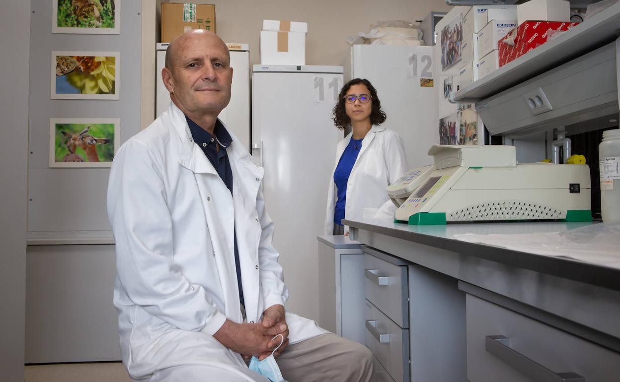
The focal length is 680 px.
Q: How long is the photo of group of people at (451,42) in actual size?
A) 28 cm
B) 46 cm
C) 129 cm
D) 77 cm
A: A)
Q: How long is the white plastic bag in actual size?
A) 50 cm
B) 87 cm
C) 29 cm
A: A)
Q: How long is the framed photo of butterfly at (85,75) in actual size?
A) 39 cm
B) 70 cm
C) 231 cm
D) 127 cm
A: A)
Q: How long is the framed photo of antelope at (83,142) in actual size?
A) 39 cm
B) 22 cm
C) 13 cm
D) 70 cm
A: A)
